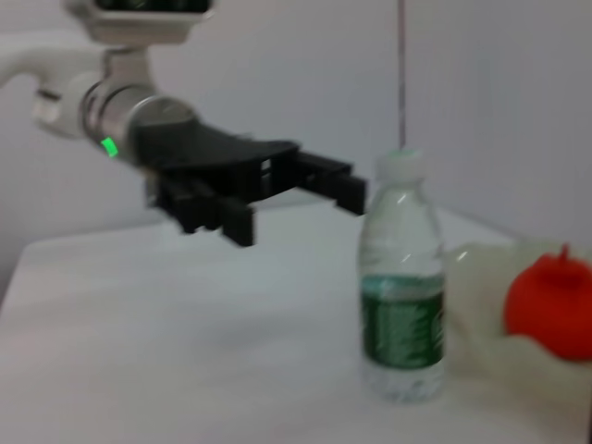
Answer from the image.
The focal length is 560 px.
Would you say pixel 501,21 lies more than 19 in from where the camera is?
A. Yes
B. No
A.

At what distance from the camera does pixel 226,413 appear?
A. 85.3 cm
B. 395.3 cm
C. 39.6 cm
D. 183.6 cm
C.

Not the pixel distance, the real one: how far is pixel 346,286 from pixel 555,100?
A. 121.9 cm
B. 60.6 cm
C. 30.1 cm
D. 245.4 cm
C.

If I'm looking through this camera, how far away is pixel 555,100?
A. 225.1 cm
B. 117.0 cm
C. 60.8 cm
C.

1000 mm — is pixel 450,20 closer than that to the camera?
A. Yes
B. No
A.

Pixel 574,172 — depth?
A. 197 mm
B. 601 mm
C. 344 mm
B.

